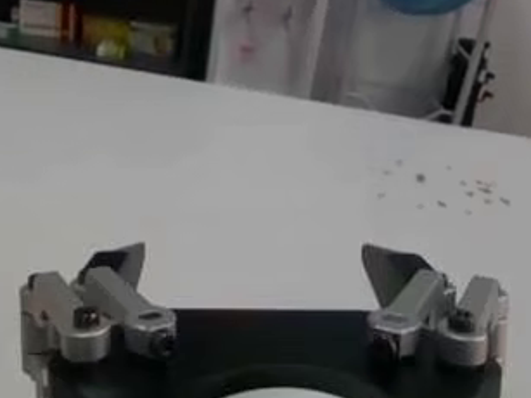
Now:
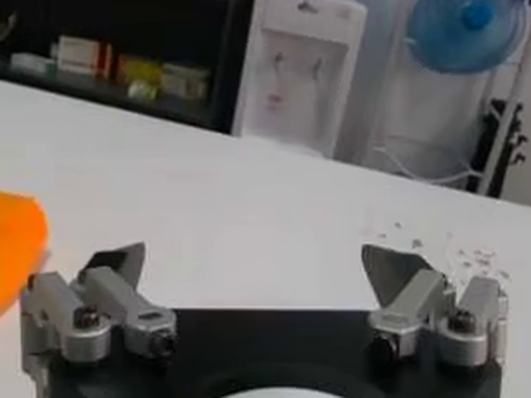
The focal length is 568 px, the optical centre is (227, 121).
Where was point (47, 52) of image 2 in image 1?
[8, 17]
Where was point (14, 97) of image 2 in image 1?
out of view
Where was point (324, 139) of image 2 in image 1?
[299, 85]
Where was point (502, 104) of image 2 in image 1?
[470, 44]
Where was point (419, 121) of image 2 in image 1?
[389, 65]
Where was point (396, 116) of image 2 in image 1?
[367, 62]
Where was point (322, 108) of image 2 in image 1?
[295, 57]
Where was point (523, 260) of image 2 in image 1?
[521, 186]
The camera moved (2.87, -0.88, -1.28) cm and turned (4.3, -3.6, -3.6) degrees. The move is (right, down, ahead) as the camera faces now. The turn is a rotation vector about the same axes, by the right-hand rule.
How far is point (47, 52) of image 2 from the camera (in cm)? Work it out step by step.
In image 1: (8, 17)
Lens distortion: small
With the camera's turn undone = (8, 17) rotated by (-4.3, 3.6, 3.6) degrees = (56, 50)
Disparity in x = 56 − 47 = 9 px, too small to triangulate
Depth by eye ≈ 206.2 cm
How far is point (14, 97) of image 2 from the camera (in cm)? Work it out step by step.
In image 1: out of view, so can't triangulate
Depth by eye ≈ 64.8 cm
